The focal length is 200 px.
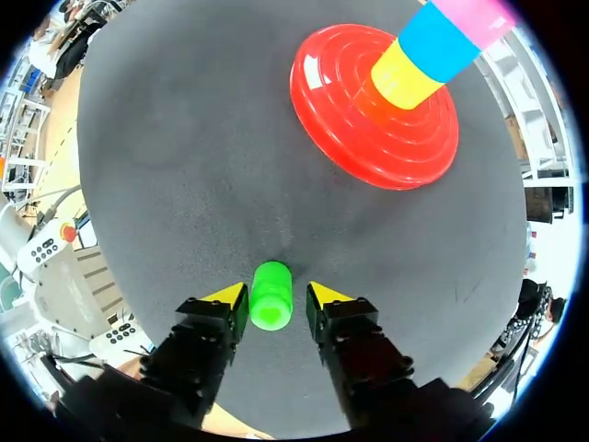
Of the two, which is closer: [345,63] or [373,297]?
[345,63]

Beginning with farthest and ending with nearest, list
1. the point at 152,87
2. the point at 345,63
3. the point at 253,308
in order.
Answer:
1. the point at 152,87
2. the point at 345,63
3. the point at 253,308

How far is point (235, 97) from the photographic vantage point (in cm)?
13.4

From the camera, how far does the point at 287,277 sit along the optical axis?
12.2 centimetres

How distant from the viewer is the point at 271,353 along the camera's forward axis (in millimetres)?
147

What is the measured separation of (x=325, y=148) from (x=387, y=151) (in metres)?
0.045

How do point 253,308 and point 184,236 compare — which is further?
point 184,236

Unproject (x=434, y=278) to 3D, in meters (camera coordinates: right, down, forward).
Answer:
(0.152, 0.064, 0.144)

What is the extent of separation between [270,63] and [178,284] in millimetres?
210

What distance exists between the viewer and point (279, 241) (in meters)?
0.141

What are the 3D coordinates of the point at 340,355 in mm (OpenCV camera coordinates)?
(21, 51, 55)

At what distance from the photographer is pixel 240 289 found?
9.5 centimetres

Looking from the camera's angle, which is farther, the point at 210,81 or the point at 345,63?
the point at 210,81

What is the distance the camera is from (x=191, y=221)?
140 mm

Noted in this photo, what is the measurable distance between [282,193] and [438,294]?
0.194 meters

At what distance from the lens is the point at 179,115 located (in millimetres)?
135

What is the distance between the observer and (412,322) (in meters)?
0.147

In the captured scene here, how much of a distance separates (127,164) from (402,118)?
24.1 cm

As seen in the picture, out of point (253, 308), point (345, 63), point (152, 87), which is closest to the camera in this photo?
point (253, 308)

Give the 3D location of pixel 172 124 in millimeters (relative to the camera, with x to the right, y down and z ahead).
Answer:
(-96, -78, 135)

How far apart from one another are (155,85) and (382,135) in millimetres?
214

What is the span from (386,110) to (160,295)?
245 millimetres

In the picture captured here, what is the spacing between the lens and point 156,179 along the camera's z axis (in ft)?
0.452
